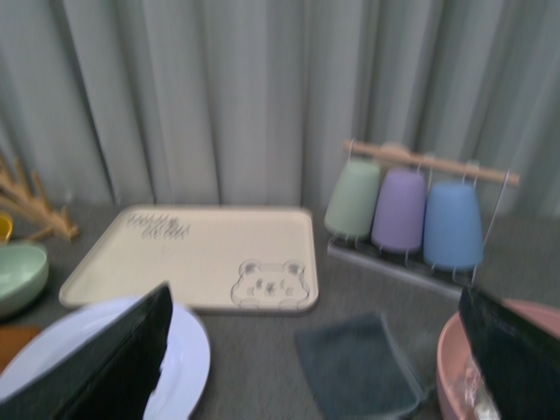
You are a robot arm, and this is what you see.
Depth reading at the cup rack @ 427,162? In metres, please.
About 0.526 m from the camera.

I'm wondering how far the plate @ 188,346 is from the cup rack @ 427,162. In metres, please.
0.422 m or so.

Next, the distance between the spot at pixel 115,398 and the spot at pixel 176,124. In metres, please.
Best guess: 0.650 m.

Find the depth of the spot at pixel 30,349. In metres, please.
Maybe 0.392 m.

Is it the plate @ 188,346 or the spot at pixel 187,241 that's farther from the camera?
I think the spot at pixel 187,241.

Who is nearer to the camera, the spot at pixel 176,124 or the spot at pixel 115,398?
The spot at pixel 115,398 is closer to the camera.

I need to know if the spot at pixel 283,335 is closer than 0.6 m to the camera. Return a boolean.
true

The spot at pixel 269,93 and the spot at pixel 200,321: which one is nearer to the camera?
The spot at pixel 200,321 is closer.

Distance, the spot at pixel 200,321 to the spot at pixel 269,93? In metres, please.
Roughly 0.407 m in a straight line.

